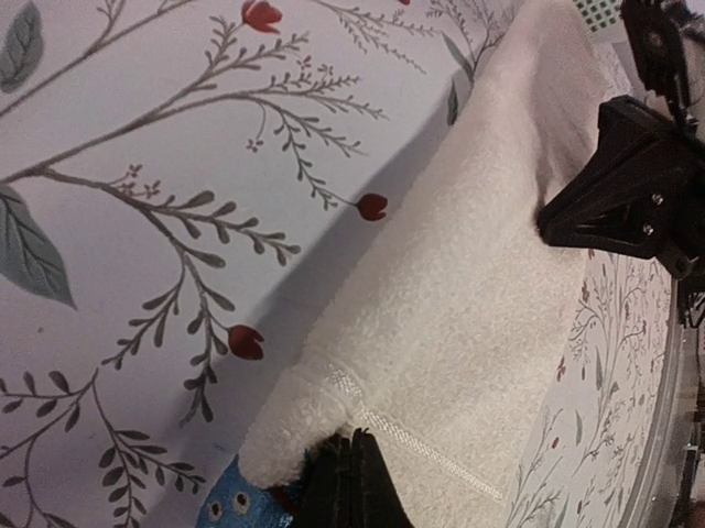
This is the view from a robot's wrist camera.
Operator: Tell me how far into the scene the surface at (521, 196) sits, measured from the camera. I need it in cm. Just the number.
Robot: 15.6
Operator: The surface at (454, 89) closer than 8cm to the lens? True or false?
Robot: false
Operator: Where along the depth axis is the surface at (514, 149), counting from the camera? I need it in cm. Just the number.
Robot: 15.7
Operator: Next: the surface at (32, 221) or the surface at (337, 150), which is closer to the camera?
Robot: surface at (32, 221)
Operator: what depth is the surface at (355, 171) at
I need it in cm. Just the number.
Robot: 11.5
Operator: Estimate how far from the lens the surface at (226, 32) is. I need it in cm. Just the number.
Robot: 9.6
